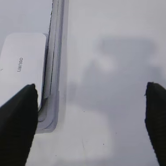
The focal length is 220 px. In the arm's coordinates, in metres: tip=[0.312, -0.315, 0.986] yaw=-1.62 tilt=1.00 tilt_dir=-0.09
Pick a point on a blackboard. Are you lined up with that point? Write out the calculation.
Blackboard: pixel (54, 37)
Going straight down, the gripper lands at: (78, 154)
Error right in the picture ≈ -0.045 m
Error up in the picture ≈ 0.182 m
Picture right, in the arm's axes = (cos(yaw), sin(yaw)) = (cos(-1.62), sin(-1.62)) = (-0.049, -0.999)
Picture up, in the arm's axes = (-sin(yaw), cos(yaw)) = (0.999, -0.049)
Move = error right × picture right + error up × picture up = -0.045 × (-0.049, -0.999) + 0.182 × (0.999, -0.049) = (0.184, 0.036) m
New position = tip + move = (0.312, -0.315) + (0.184, 0.036) = (0.496, -0.279) m
Length of the move = √(0.184² + 0.036²) = 0.187 m
Lined up (within 0.02 m)? 0.187 ≥ 0.02, so no
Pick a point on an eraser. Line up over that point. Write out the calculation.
Eraser: pixel (19, 71)
Going straight down, the gripper lands at: (78, 154)
Error right in the picture ≈ -0.086 m
Error up in the picture ≈ 0.102 m
Picture right, in the arm's axes = (cos(yaw), sin(yaw)) = (cos(-1.62), sin(-1.62)) = (-0.049, -0.999)
Picture up, in the arm's axes = (-sin(yaw), cos(yaw)) = (0.999, -0.049)
Move = error right × picture right + error up × picture up = -0.086 × (-0.049, -0.999) + 0.102 × (0.999, -0.049) = (0.106, 0.081) m
New position = tip + move = (0.312, -0.315) + (0.106, 0.081) = (0.418, -0.234) m
Length of the move = √(0.106² + 0.081²) = 0.133 m
Lined up before moving (within 0.02 m)? 0.133 ≥ 0.02, so no
